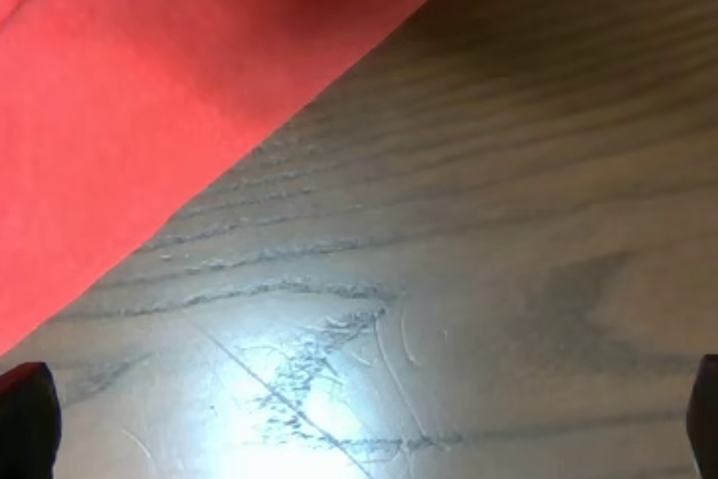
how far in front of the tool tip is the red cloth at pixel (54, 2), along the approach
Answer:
11.8 centimetres ahead.
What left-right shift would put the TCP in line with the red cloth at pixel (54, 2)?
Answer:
Approximately 9.2 centimetres left.
